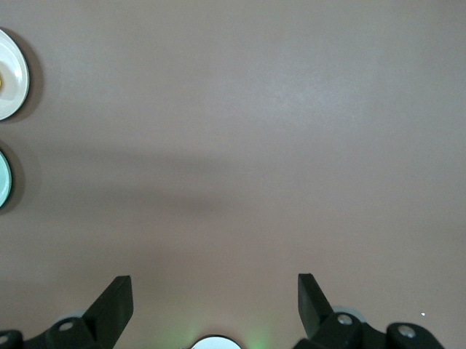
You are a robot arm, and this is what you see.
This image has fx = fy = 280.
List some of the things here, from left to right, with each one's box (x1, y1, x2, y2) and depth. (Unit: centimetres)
1. white plate: [0, 30, 29, 120], 58.3 cm
2. white plate: [0, 152, 12, 206], 62.2 cm

